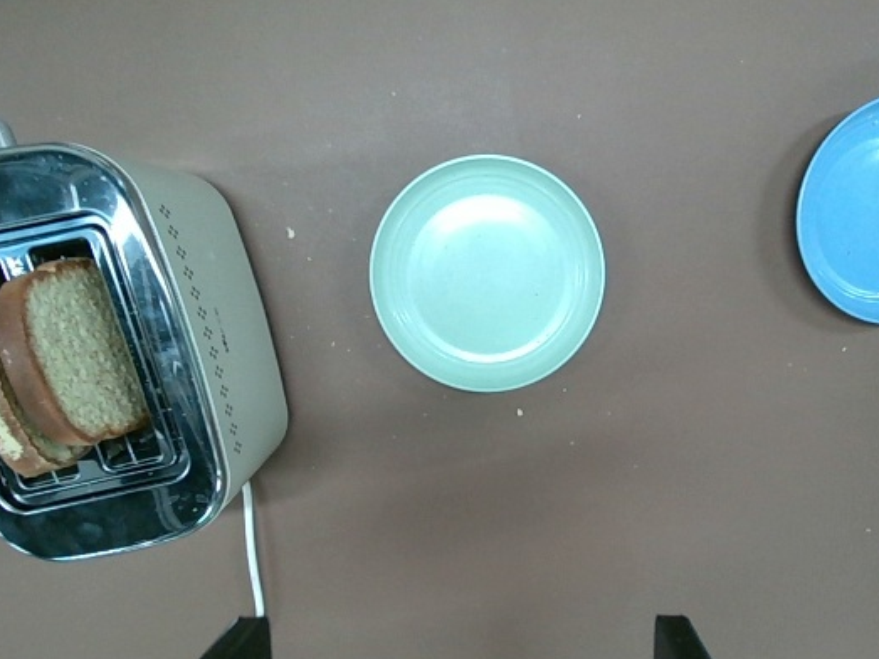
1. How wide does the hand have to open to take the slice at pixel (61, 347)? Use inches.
About 2.8 in
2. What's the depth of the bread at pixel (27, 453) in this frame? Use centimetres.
About 35.8 cm
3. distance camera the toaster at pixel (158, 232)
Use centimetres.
About 38.6 cm
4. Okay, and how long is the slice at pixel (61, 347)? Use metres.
About 0.099 m
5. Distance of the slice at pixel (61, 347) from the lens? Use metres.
About 0.358 m
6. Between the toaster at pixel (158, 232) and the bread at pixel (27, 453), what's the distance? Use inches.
About 5.7 in
